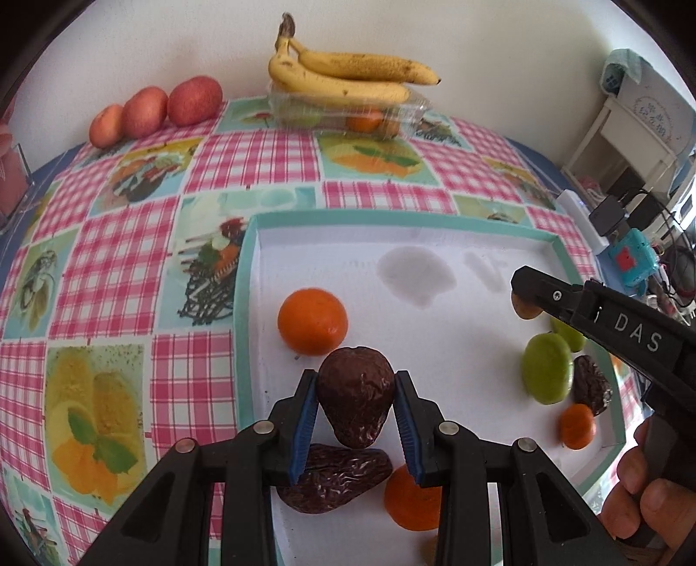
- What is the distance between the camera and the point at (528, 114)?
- 35.8 cm
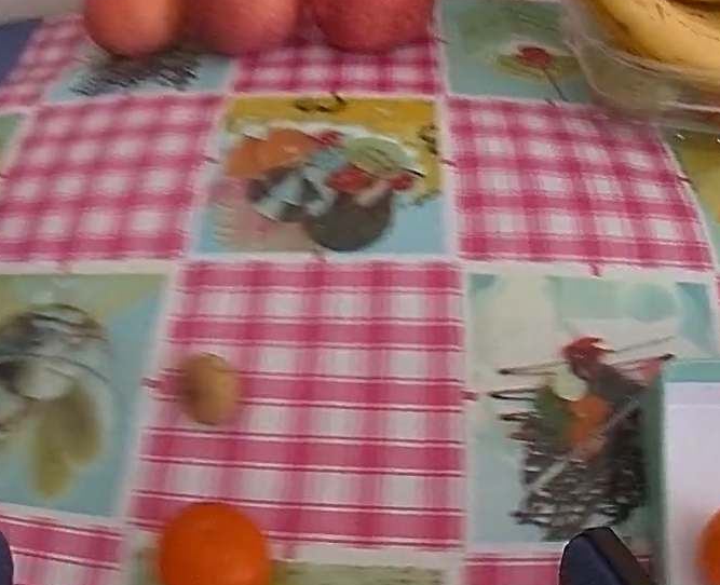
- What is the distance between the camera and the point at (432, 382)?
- 25.9 cm
